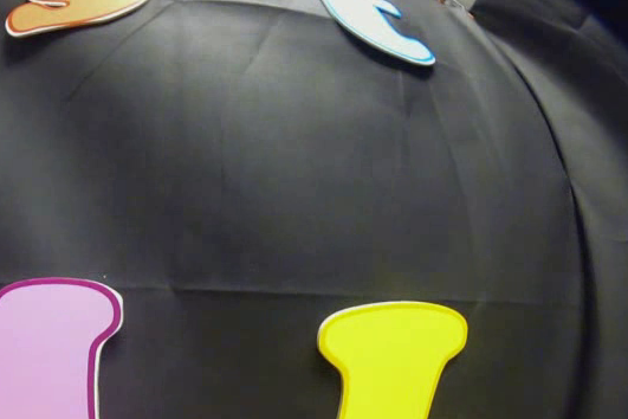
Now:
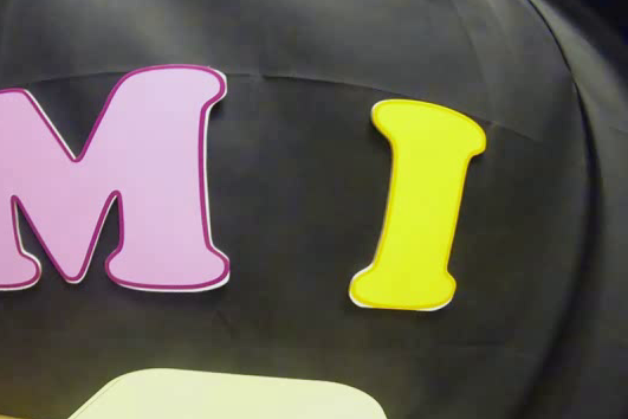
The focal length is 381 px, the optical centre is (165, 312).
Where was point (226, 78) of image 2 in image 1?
[123, 299]
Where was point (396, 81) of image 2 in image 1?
[354, 274]
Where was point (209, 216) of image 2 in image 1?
out of view
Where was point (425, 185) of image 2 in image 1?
[381, 415]
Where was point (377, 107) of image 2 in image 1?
[326, 326]
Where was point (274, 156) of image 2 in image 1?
[184, 407]
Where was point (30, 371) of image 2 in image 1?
out of view
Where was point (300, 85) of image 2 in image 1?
[225, 304]
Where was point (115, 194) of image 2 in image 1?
out of view
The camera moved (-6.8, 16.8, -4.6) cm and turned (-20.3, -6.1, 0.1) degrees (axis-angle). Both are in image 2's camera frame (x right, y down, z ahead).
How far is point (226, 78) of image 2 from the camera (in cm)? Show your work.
Match in image 1: (123, 299)
Lens distortion: too large to triangulate
Depth by eye: about 33.5 cm
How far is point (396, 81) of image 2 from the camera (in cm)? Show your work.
Match in image 1: (354, 274)
Lens distortion: too large to triangulate
Depth by eye: about 29.3 cm
